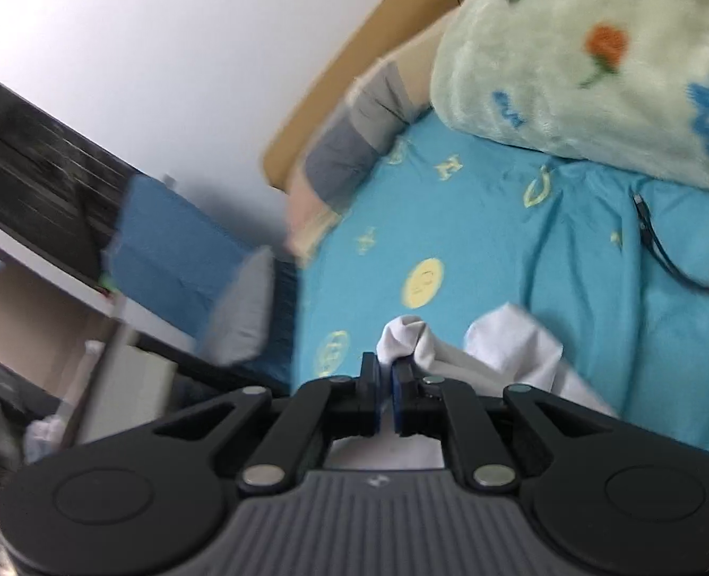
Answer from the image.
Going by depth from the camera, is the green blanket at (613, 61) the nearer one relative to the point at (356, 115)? yes
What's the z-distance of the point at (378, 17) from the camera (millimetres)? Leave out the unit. 900
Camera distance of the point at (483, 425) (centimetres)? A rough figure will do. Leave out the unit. 7
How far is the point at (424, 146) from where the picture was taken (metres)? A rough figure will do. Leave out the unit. 0.68
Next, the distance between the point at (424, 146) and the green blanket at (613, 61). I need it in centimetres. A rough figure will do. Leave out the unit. 48
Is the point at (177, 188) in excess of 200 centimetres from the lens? no
